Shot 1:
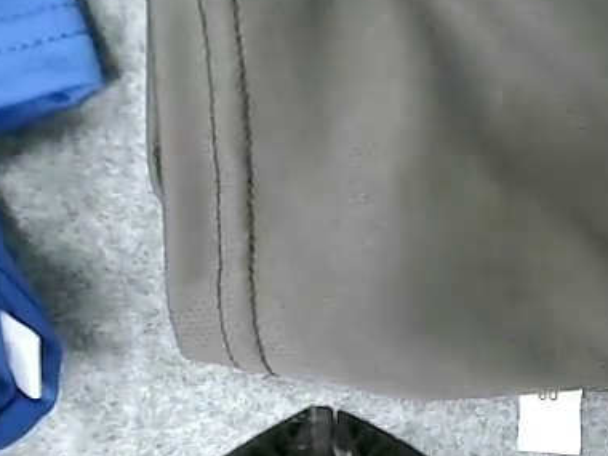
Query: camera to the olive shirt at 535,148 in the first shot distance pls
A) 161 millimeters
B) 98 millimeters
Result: A
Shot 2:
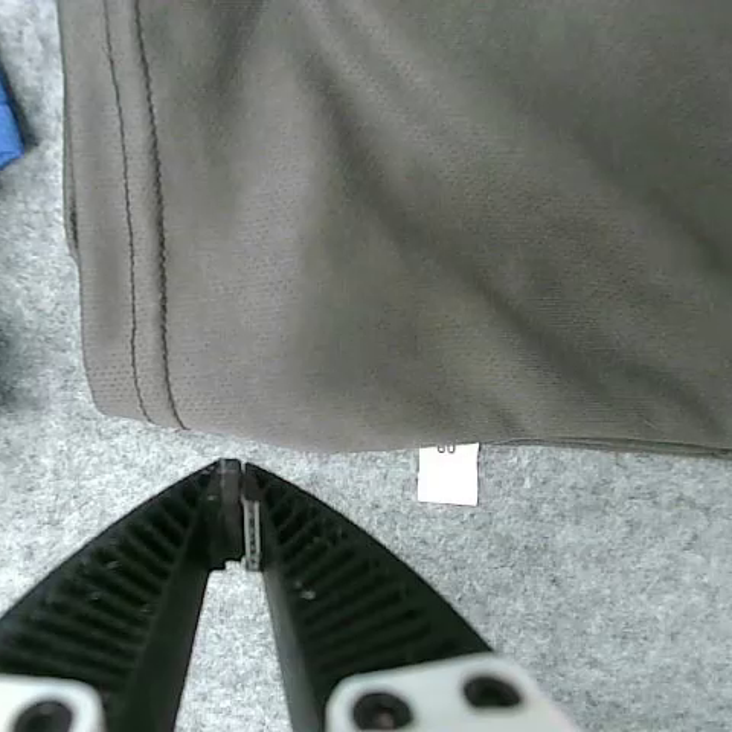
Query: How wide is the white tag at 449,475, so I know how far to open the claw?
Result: 16 millimeters.
